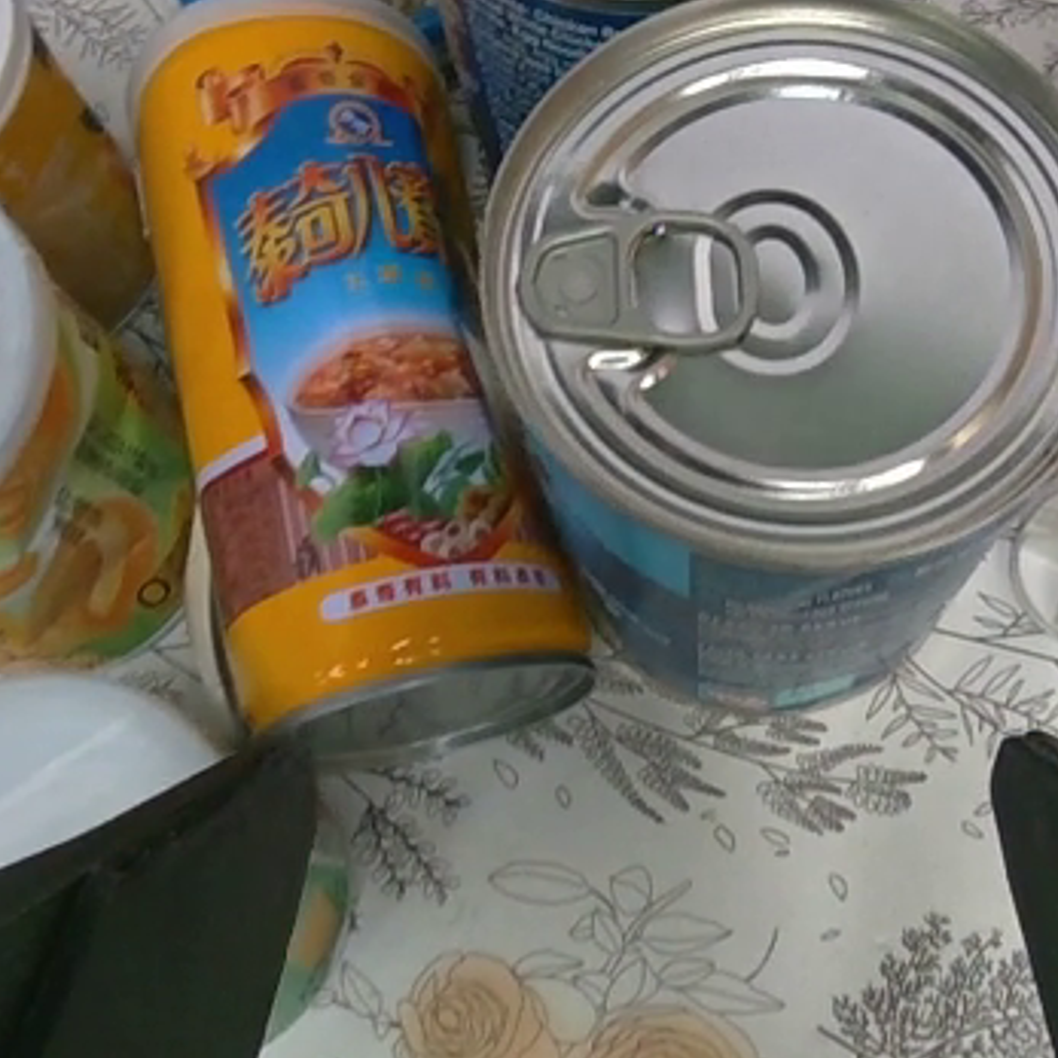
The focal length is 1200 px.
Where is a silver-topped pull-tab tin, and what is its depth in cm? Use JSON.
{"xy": [580, 288], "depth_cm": 15.8}
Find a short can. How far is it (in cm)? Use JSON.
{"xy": [797, 364], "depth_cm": 15.7}
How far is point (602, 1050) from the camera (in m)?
0.235
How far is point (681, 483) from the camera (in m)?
0.152
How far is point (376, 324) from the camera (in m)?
0.205
